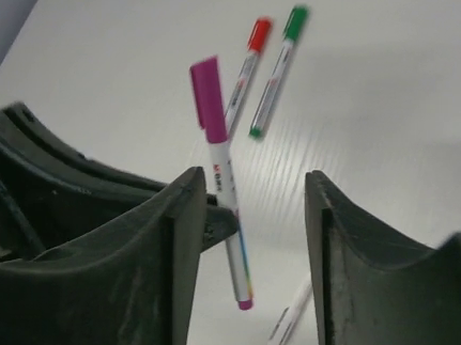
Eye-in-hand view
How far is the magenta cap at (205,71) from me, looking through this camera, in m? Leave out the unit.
0.195

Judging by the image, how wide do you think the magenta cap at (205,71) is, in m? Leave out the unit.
0.012

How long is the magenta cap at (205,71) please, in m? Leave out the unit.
0.040

